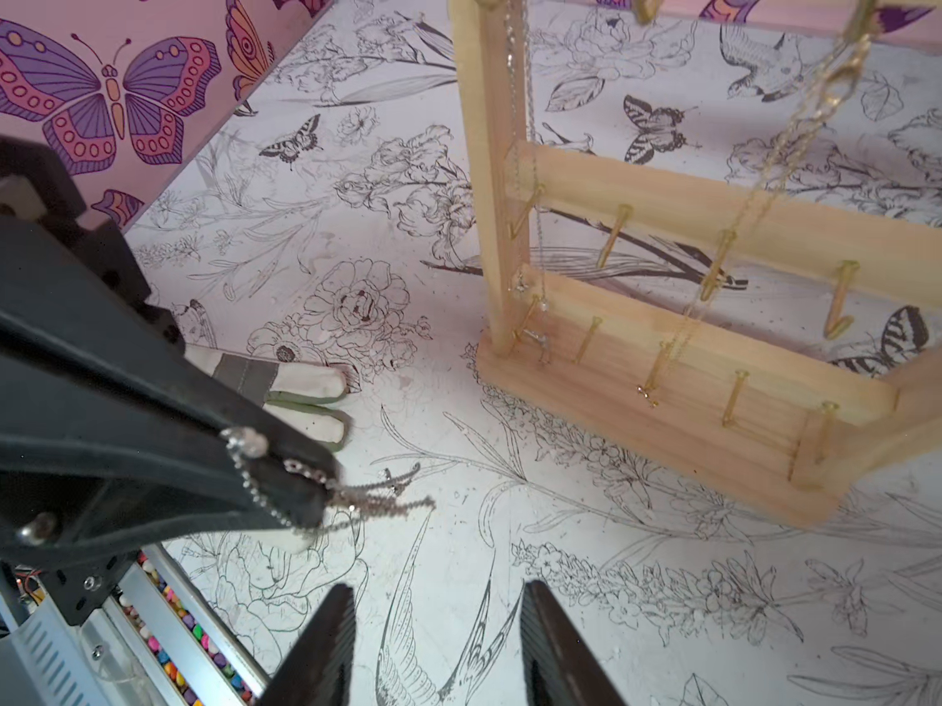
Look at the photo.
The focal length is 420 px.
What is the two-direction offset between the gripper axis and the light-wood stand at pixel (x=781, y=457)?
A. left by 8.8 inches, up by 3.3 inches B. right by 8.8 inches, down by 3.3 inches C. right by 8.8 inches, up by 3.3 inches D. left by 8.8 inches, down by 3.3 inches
B
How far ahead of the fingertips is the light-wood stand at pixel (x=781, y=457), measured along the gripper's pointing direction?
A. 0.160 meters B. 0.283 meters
A
